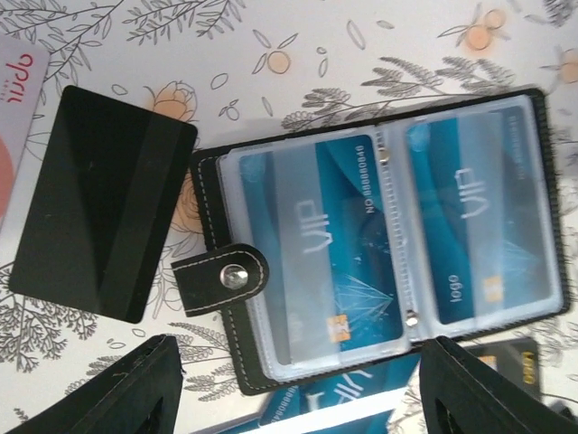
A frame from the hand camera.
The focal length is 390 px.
I need the actual distance from pixel (355, 182) to the blue card at (335, 401), not the on-screen one. Measure in millimeters. Format: JSON
Answer: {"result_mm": 98}
I want to know how far the black card at (100, 203) is from the camera. Measure in millimeters. Format: JSON
Answer: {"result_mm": 157}
the camera and the blue card at (335, 401) more than 97mm apart? Format: JSON
Answer: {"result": true}
Is it more than 300mm from the camera to pixel (355, 182)? Format: JSON
Answer: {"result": false}
How far is pixel (491, 87) from me, looking through this camera (millimeters)? Format: JSON
Answer: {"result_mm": 171}
i need the depth for pixel (147, 164)
Measure in millimeters. Format: JSON
Answer: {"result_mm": 158}
